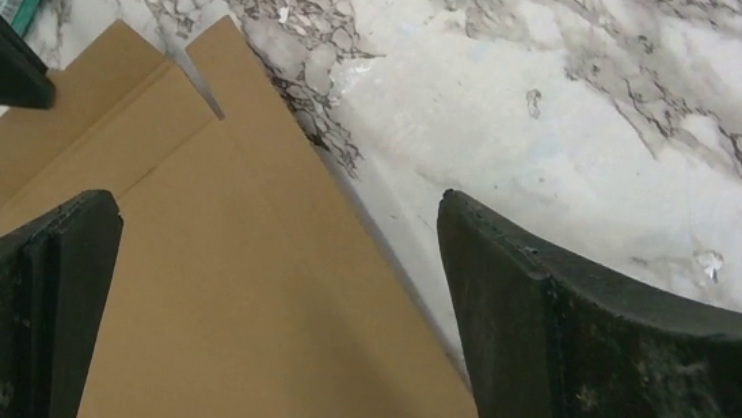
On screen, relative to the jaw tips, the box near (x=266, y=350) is lower.
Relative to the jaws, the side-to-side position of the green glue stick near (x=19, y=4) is 16.1 centimeters to the left.
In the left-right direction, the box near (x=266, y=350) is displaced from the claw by 0.8 centimeters to the left.
